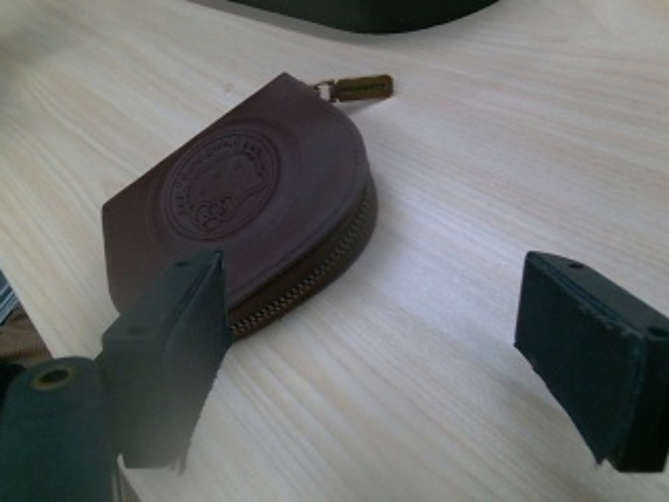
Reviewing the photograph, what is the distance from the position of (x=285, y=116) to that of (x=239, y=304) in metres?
0.075

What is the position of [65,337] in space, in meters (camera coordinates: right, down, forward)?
(-0.120, 0.039, 0.202)

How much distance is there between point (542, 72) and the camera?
17.3 centimetres

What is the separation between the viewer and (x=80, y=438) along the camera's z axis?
0.053m

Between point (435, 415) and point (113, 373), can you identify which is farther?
point (435, 415)

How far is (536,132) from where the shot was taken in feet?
0.536

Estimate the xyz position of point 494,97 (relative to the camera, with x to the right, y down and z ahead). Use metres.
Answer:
(0.062, -0.060, 0.176)

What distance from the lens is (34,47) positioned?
0.349m

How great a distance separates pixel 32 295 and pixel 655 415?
0.822ft

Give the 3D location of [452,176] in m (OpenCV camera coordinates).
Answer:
(0.044, -0.027, 0.168)

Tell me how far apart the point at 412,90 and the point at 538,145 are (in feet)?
0.191

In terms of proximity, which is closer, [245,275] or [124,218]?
[245,275]

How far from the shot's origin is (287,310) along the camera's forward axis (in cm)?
16.4

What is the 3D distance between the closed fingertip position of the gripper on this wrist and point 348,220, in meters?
0.042

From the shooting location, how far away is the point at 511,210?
155 millimetres

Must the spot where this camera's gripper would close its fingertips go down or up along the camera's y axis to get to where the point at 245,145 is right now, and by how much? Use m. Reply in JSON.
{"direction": "up", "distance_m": 0.047}

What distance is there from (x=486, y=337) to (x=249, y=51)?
0.634 ft

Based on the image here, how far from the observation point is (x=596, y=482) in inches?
4.57

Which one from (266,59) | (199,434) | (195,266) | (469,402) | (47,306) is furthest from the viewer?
(266,59)

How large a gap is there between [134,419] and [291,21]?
228 mm

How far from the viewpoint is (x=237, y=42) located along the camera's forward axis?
25.2cm

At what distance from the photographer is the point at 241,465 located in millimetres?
150

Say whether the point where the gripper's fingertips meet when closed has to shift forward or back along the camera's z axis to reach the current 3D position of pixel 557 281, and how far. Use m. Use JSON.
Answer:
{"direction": "back", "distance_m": 0.029}

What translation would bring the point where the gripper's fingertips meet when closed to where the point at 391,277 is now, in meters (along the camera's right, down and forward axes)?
(0.012, 0.003, 0.048)

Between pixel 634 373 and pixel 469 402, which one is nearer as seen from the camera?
pixel 634 373

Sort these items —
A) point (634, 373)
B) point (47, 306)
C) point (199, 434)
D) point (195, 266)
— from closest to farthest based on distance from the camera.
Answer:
point (634, 373) → point (195, 266) → point (199, 434) → point (47, 306)

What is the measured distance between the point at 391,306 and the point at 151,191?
10.4 centimetres
